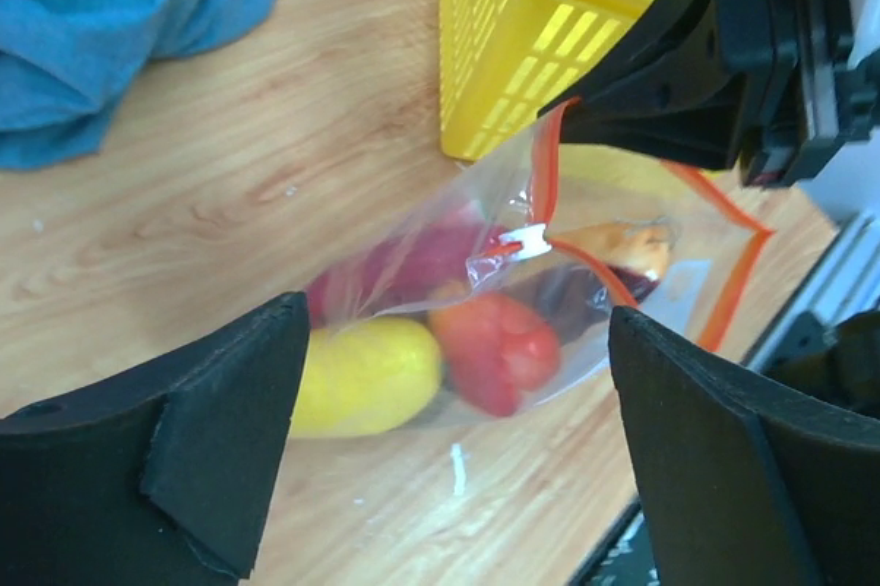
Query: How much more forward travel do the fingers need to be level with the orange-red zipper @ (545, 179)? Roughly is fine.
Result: 0.06 m
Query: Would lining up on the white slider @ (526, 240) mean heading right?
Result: yes
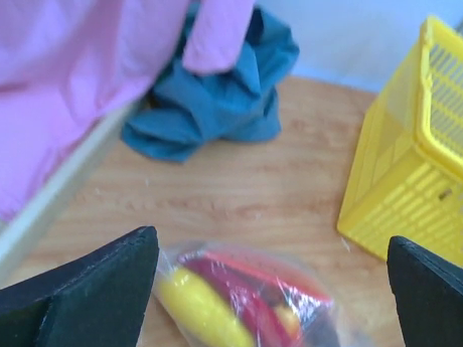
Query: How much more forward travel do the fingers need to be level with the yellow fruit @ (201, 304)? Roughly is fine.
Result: 0.07 m
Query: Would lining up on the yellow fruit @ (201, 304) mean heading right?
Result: no
